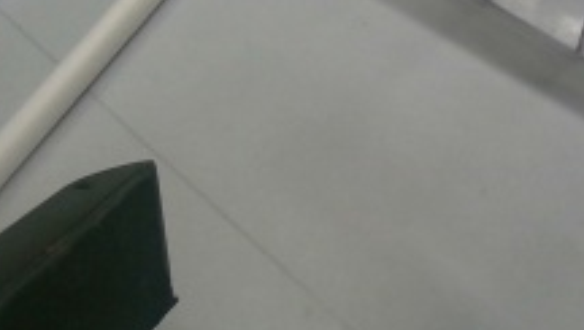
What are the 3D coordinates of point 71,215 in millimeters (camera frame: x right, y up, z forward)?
(-26, -6, 77)

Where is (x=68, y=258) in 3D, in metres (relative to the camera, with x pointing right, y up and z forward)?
(-0.024, -0.010, 0.071)

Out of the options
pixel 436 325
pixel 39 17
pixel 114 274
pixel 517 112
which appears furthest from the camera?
pixel 39 17

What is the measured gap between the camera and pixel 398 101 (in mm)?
207

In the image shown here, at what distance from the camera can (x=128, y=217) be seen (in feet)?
0.27

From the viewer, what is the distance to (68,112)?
0.24 metres

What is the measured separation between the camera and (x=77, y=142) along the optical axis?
0.23m

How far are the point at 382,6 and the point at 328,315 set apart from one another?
0.12 metres

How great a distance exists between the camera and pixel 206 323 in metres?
0.19

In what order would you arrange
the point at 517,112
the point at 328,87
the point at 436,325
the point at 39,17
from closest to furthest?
the point at 436,325 < the point at 517,112 < the point at 328,87 < the point at 39,17

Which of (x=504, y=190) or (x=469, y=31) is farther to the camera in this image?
(x=469, y=31)

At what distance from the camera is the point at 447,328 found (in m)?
0.17

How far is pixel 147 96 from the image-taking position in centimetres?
23.3

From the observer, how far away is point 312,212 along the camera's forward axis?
19.7 cm

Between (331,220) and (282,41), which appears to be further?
(282,41)

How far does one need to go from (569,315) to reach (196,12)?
0.18m

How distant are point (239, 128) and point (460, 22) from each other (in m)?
0.09

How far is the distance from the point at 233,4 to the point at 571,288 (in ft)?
0.55

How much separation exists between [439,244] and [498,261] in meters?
0.02

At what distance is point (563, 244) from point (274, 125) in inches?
4.20

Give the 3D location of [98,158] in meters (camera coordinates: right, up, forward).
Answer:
(-0.067, 0.003, 0.226)

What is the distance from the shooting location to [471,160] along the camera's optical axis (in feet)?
0.63

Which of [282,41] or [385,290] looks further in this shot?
[282,41]
